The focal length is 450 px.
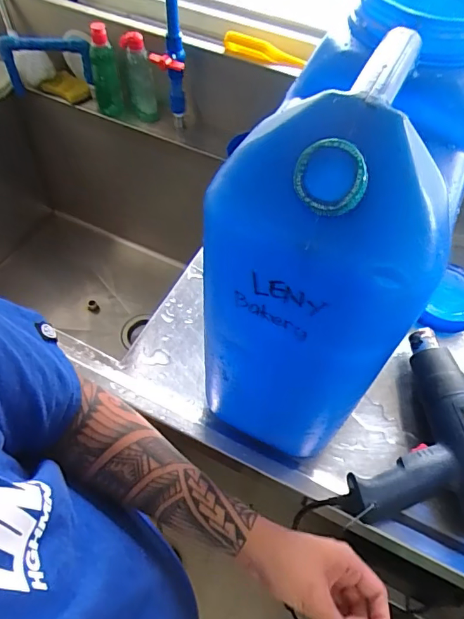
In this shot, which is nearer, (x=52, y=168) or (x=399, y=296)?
(x=399, y=296)

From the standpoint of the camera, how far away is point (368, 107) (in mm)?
259

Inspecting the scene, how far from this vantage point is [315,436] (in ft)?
1.593

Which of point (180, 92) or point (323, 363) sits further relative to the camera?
point (180, 92)

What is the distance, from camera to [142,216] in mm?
1114

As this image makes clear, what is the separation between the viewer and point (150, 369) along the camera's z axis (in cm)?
61.6

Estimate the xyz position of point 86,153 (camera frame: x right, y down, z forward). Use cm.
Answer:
(-32.7, -35.0, 101.7)

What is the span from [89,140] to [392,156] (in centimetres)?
86.7

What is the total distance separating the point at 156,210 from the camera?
1.083m

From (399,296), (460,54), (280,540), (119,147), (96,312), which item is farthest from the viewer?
(96,312)

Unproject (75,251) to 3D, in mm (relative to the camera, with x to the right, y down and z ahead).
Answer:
(-410, -152, 1181)

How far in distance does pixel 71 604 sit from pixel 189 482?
6.05 inches

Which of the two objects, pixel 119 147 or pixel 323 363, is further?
pixel 119 147

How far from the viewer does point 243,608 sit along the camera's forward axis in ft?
3.810

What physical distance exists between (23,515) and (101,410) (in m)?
0.173

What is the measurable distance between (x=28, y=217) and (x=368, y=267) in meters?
1.104

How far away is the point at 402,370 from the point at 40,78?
34.83 inches

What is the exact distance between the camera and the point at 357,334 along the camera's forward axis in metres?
0.314

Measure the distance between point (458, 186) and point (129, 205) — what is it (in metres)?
0.883

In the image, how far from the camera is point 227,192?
0.292 m

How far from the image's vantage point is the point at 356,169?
0.239 meters

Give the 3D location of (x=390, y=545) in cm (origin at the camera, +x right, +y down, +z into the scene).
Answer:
(18.0, 26.8, 51.3)

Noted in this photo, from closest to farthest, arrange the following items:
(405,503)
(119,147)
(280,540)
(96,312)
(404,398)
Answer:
(280,540) < (405,503) < (404,398) < (119,147) < (96,312)
